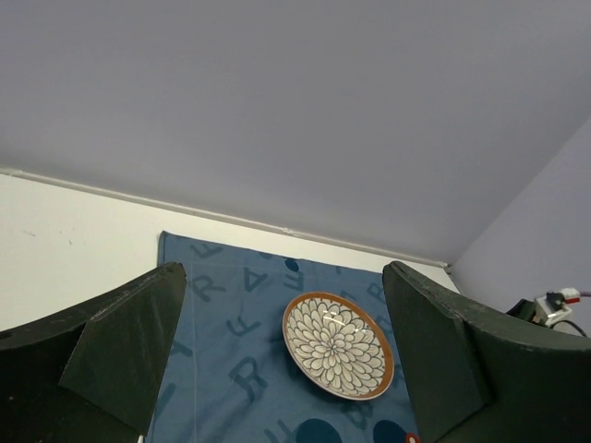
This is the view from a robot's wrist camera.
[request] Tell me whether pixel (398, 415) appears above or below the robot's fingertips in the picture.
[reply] Pixel (398, 415) appears below the robot's fingertips in the picture.
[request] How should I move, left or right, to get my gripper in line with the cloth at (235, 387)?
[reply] It's left for the cloth at (235, 387).
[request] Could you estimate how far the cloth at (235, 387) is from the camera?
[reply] 487 mm from the camera.
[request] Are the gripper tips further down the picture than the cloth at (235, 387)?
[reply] No.
